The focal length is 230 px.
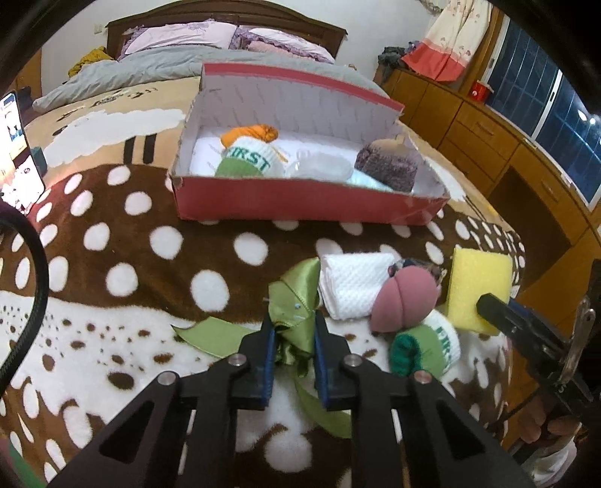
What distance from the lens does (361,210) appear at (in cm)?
19.8

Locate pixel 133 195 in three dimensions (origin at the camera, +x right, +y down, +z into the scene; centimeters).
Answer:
(-13.9, -5.4, 16.3)

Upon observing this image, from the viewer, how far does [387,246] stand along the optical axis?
0.692ft

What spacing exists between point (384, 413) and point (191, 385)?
62mm

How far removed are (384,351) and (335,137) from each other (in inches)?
11.38

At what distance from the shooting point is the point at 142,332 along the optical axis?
0.111 m

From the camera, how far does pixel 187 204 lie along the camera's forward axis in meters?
0.156

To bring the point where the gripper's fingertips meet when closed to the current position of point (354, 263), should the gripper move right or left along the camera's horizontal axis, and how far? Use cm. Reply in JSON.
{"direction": "right", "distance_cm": 4.6}

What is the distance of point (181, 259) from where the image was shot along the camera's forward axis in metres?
0.148

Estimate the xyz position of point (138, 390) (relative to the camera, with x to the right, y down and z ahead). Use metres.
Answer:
(-0.085, 0.075, 0.092)

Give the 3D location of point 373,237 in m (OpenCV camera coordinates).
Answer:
(0.080, -0.018, 0.212)

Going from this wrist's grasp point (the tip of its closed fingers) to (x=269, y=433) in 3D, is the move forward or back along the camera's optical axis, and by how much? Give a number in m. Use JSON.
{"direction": "back", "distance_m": 0.033}

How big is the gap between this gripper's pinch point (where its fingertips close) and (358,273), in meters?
0.062

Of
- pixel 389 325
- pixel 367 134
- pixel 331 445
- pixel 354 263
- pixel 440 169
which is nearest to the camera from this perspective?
pixel 331 445

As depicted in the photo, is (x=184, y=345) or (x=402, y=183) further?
(x=402, y=183)

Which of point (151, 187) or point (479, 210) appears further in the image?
point (479, 210)

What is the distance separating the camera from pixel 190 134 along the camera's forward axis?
0.621ft

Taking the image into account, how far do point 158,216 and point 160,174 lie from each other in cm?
5.7

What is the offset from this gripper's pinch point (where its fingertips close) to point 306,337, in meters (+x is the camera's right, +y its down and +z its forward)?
(0.007, 0.000, -0.035)

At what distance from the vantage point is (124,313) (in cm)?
11.3

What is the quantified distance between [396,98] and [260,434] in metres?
2.229

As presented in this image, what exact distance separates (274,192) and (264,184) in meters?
0.011

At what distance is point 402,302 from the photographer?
0.414 ft

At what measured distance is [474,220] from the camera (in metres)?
0.327

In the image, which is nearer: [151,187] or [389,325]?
[389,325]

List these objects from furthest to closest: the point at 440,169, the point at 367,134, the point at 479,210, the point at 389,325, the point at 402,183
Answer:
the point at 440,169 > the point at 479,210 > the point at 367,134 > the point at 402,183 > the point at 389,325

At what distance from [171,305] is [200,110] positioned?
0.229 meters
